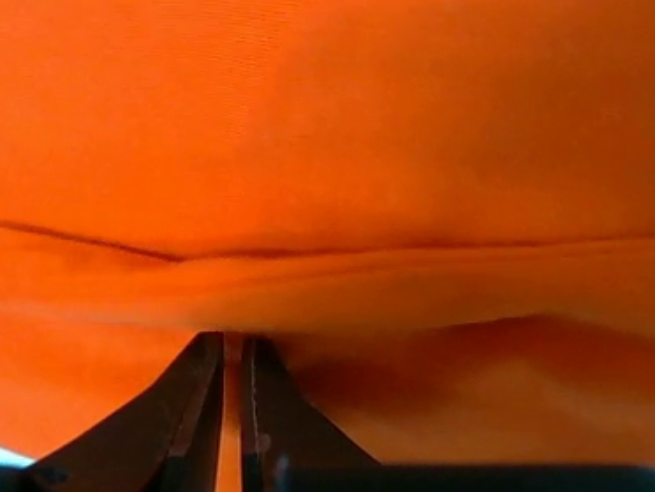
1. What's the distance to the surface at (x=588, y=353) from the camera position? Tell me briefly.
Roughly 12.5 cm from the viewpoint.
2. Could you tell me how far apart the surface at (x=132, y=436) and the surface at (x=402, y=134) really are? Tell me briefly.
Around 6.6 cm.
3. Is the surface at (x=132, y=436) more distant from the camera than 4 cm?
Yes
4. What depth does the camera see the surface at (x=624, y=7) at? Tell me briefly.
Estimated at 10.2 cm.
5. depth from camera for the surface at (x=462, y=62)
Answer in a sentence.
It's about 11.1 cm away.
